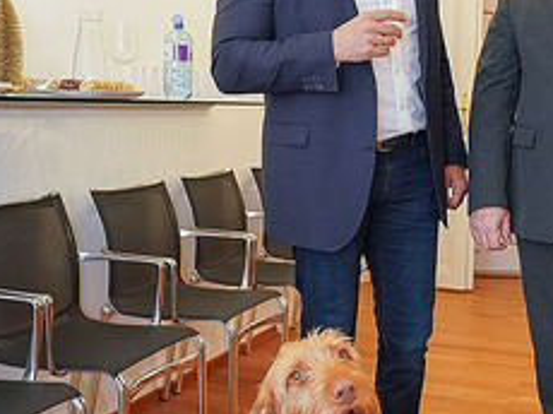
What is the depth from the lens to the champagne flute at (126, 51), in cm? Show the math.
Edges: (125, 18), (125, 83)
Real size across the view: about 19.7 cm
Size in pixels = 83 - 18 = 65 px
Focal length: about 840 px
Depth = focal length * real size / size in pixels = 840 * 19.7 / 65 = 254.6 cm
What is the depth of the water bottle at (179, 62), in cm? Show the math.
Edges: (178, 14), (177, 100)
Real size across the view: about 28.0 cm
Size in pixels = sqrt((178 - 177)^2 + (100 - 14)^2) = 86 px
Depth = focal length * real size / size in pixels = 840 * 28.0 / 86 = 273.5 cm
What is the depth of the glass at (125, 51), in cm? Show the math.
Edges: (125, 17), (125, 83)
Real size across the view: about 20.0 cm
Size in pixels = 83 - 17 = 66 px
Depth = focal length * real size / size in pixels = 840 * 20.0 / 66 = 254.5 cm
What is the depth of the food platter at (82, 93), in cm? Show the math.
Edges: (22, 93), (142, 96)
Real size across the view: about 33.4 cm
Size in pixels = sqrt((142 - 22)^2 + (96 - 93)^2) = 120 px
Depth = focal length * real size / size in pixels = 840 * 33.4 / 120 = 233.8 cm
